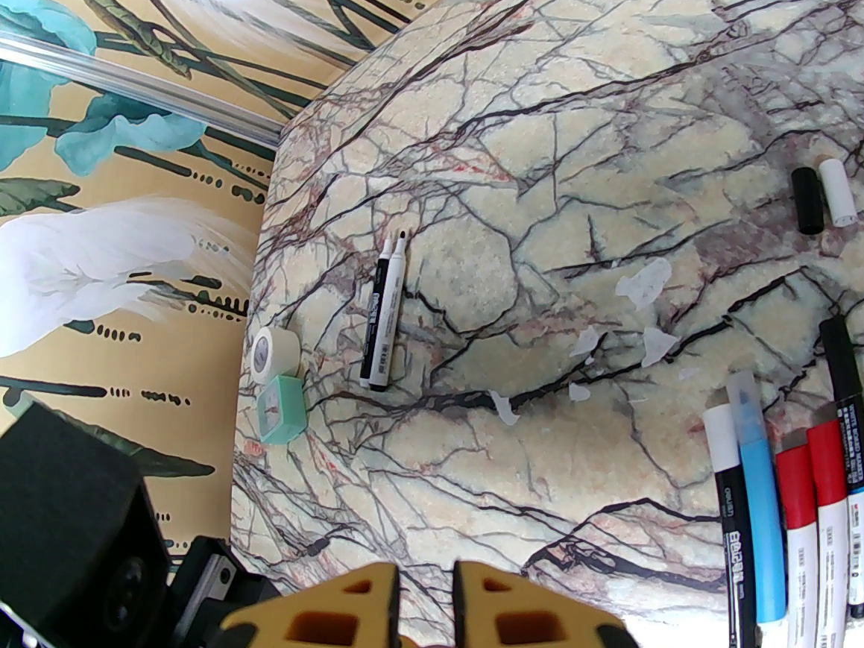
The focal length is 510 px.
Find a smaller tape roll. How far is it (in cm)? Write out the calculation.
Pixel: (276, 350)
Edge pixels: (273, 379), (276, 327)
Apparent size = √((276 - 273)² + (379 - 327)²) = 52 px
Real size ≈ 5.8 cm
Depth = focal length × real size / apparent size = 510 × 5.8 / 52 = 56.9 cm
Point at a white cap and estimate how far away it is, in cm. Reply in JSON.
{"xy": [839, 198], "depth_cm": 16.9}
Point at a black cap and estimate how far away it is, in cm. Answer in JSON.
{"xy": [806, 188], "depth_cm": 18.4}
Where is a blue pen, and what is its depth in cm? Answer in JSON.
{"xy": [743, 394], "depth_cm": 19.6}
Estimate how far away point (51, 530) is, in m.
0.06
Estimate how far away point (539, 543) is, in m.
0.27
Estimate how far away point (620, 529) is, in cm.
23.6
